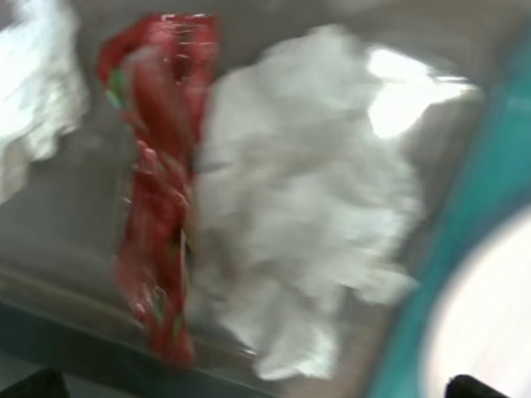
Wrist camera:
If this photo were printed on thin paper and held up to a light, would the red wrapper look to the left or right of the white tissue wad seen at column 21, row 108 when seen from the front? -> Right
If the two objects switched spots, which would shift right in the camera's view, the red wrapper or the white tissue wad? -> The white tissue wad
